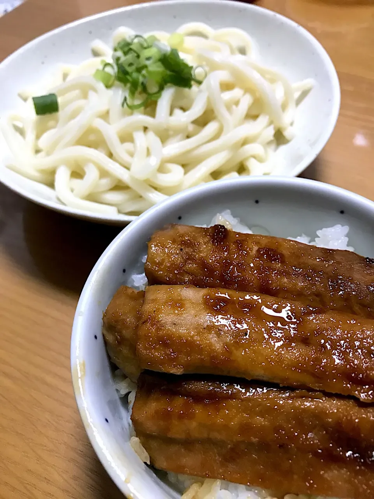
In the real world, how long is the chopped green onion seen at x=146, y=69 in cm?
approx. 6.0 centimeters
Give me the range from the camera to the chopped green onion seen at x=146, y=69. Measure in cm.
approx. 33.5 centimeters
